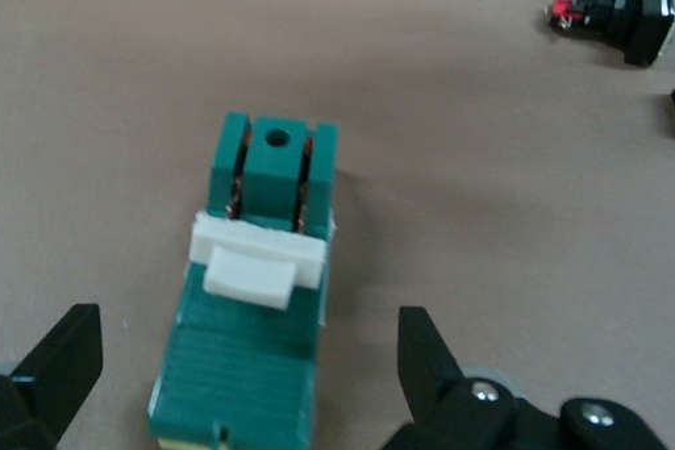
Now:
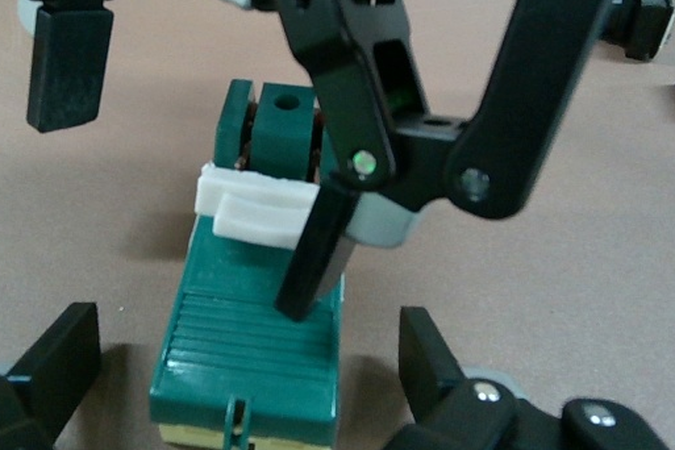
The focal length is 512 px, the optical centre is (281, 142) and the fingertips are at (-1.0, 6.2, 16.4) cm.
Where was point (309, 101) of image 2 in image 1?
[299, 137]
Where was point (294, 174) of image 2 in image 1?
[282, 212]
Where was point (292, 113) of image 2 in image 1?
[282, 151]
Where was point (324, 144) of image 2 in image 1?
[309, 181]
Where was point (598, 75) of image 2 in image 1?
[594, 83]
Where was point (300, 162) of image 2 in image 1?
[288, 200]
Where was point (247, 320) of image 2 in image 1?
[233, 353]
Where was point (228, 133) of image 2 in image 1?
[222, 170]
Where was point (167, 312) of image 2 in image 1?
[167, 325]
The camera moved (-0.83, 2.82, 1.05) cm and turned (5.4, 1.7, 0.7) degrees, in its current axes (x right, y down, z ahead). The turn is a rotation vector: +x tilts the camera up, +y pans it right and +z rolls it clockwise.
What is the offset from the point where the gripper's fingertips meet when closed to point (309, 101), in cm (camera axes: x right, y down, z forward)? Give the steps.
In image 1: (299, 137)
Lens distortion: small
Corrected for the turn = (299, 137) rotated by (-5.4, -1.7, -0.7) degrees = (284, 185)
Parallax in y = 185 - 101 = 84 px
Pixels from centre = 185 - 142 = 43 px
Depth = (focal length * move down - pixels from centre * move ahead) / parallax = (512 * 2.82 - 43 * 1.05) / 84 = (1443.84 - 45.15) / 84 = 1398.69 / 84 = 16.7 cm
Right of the camera = (x - centre x) * depth / focal length = (309 - 281) * 16.7 / 512 = 0.9 cm
Down from the camera = (y - centre y) * depth / focal length = (101 - 142) * 16.7 / 512 = -1.3 cm
From the fingertips = (right, down, depth) - fingertips = (0.9, -1.3, 16.7) - (-1.0, 6.2, 16.4) = (1.9, -7.5, 0.3) cm
Would the fingertips close on that exact spot? no
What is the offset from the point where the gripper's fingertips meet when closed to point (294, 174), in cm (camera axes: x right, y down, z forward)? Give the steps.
In image 1: (282, 212)
Lens distortion: small
Corrected for the turn = (282, 212) rotated by (-5.4, -1.7, -0.7) degrees = (268, 262)
Parallax in y = 262 - 174 = 88 px
Pixels from centre = 262 - 142 = 120 px
Depth = (focal length * move down - pixels from centre * move ahead) / parallax = (512 * 2.82 - 120 * 1.05) / 88 = (1443.84 - 126) / 88 = 1317.84 / 88 = 15.0 cm
Right of the camera = (x - centre x) * depth / focal length = (294 - 281) * 15.0 / 512 = 0.4 cm
Down from the camera = (y - centre y) * depth / focal length = (174 - 142) * 15.0 / 512 = 0.9 cm
From the fingertips = (right, down, depth) - fingertips = (0.4, 0.9, 15.0) - (-1.0, 6.2, 16.4) = (1.4, -5.3, -1.4) cm
Would the fingertips close on that exact spot? no
